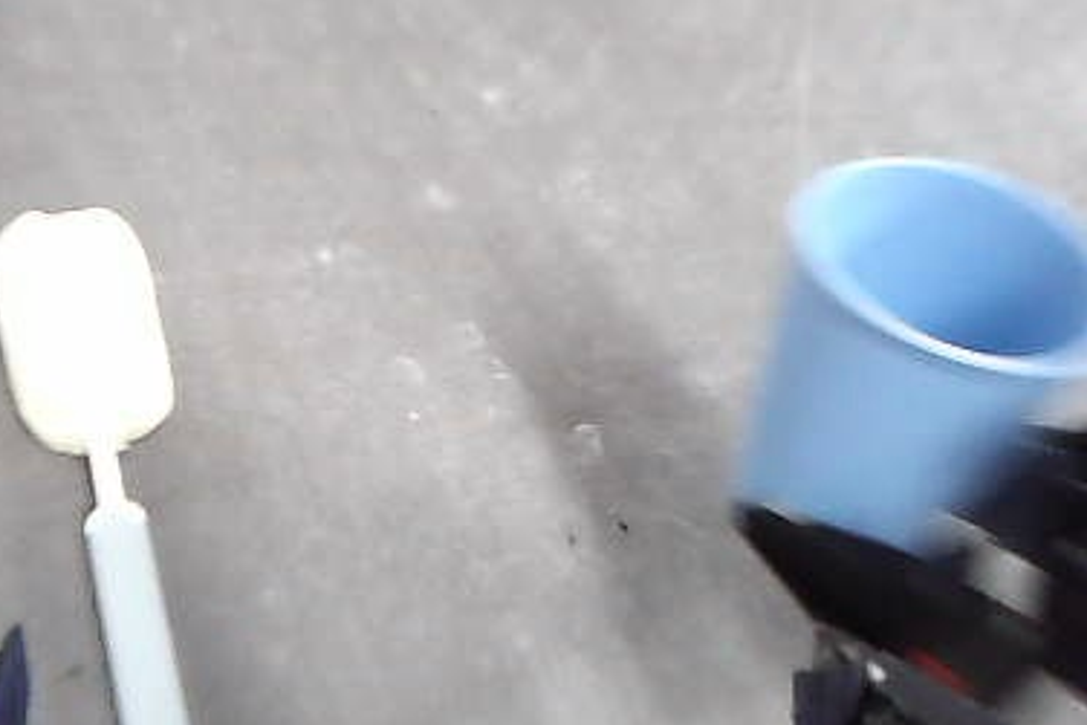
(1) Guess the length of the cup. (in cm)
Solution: 11 centimetres
